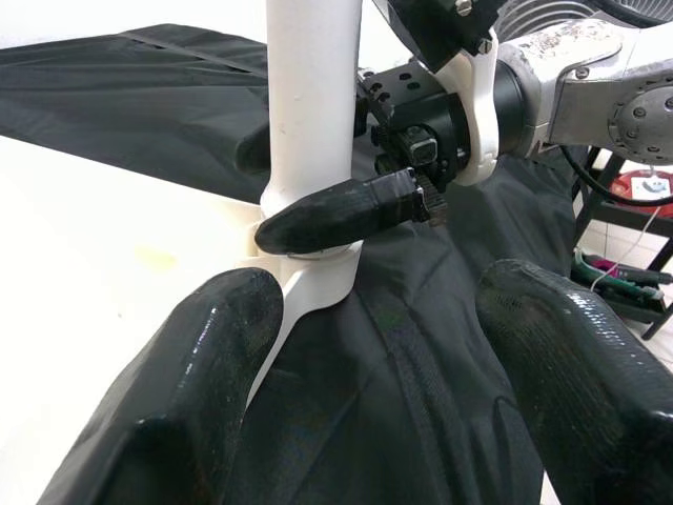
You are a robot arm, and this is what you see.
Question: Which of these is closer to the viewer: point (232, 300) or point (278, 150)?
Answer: Point (232, 300) is closer.

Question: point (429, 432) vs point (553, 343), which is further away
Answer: The more distant is point (429, 432).

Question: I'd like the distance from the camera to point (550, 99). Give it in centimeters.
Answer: 19.0 centimetres, roughly.

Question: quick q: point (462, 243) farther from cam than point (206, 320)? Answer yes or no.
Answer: yes

